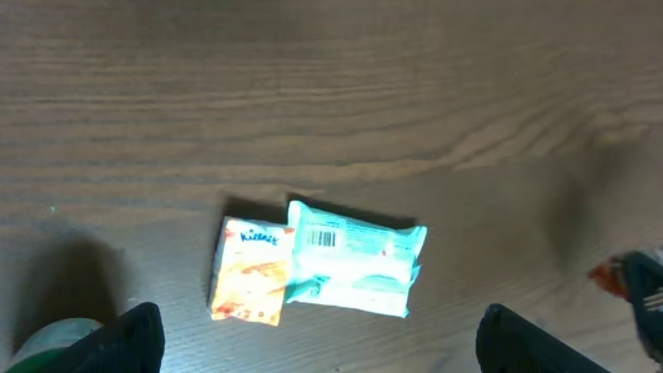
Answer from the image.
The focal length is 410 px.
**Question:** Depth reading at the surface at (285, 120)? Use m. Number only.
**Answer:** 0.332

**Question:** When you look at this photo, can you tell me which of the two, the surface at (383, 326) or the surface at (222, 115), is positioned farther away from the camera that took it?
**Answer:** surface at (383, 326)

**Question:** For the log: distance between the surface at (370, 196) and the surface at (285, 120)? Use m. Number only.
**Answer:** 0.102

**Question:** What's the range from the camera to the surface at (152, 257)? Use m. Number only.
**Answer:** 0.288

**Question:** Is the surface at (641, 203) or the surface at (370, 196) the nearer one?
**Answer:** surface at (370, 196)

